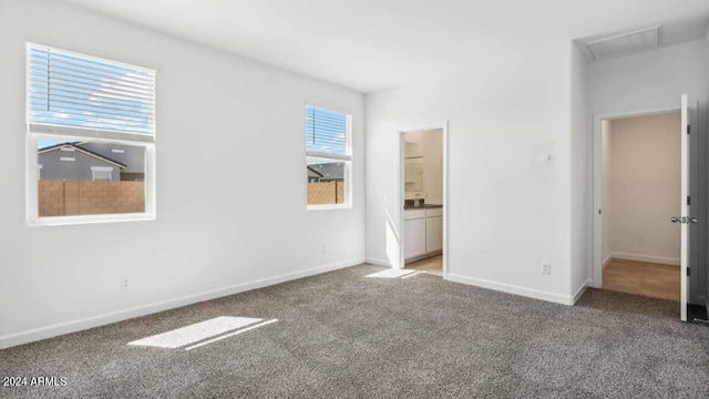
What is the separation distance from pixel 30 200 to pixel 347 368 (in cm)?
274

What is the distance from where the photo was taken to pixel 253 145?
428 cm

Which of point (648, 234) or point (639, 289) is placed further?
point (648, 234)

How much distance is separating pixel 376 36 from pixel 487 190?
85.4 inches

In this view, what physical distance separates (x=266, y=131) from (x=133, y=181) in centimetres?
154

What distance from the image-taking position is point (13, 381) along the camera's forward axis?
7.39 ft

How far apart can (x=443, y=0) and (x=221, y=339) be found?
3.20 meters

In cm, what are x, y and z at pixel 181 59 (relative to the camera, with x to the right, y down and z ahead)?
(-172, -139, 367)

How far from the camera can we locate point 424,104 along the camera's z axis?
4.98 m

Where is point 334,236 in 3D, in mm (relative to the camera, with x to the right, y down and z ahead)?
(-294, 533, 5297)

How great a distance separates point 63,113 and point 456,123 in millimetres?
4013

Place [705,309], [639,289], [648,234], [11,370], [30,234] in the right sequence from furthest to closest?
[648,234], [639,289], [705,309], [30,234], [11,370]

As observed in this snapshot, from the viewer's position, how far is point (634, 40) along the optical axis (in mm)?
3658

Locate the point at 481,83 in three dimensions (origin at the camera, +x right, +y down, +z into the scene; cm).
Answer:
(152, -139, 442)

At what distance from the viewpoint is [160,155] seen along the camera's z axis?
11.5 ft

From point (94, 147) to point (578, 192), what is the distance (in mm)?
4803

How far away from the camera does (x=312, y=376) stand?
2.33 metres

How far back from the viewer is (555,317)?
3377 millimetres

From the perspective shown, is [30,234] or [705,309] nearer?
[30,234]

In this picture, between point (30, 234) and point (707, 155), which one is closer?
point (30, 234)

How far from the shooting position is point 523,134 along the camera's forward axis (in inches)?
160

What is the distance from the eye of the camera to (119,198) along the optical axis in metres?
3.37

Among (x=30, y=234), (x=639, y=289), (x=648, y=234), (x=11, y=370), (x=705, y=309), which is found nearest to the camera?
(x=11, y=370)
